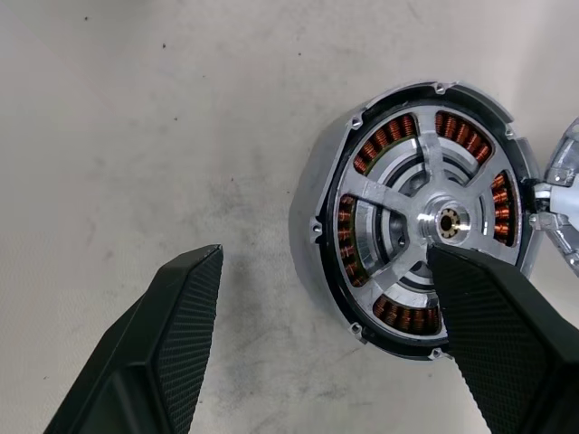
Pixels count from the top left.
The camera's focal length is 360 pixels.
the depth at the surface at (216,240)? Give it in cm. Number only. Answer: 12.3
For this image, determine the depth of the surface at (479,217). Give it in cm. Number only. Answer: 12.9
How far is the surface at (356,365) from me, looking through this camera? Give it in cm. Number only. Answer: 14.1
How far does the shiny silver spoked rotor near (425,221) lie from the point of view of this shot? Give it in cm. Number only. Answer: 11.9
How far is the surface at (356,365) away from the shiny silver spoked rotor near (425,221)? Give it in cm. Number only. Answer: 6.4
